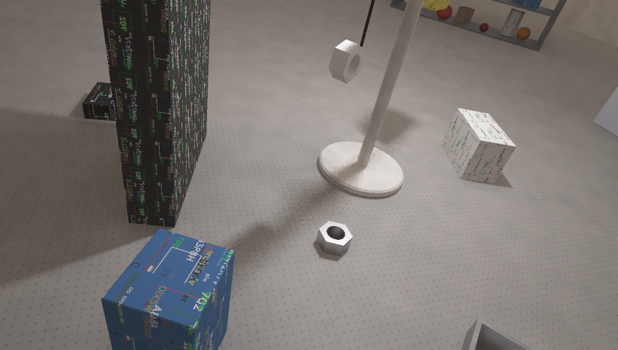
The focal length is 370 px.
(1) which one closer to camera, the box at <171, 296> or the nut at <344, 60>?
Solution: the box
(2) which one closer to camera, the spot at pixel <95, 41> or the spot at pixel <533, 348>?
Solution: the spot at pixel <533, 348>
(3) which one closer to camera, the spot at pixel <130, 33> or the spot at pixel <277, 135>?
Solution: the spot at pixel <130, 33>
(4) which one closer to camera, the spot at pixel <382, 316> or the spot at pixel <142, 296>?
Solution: the spot at pixel <142, 296>
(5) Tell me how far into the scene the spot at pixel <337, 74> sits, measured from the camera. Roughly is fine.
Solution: 0.42m
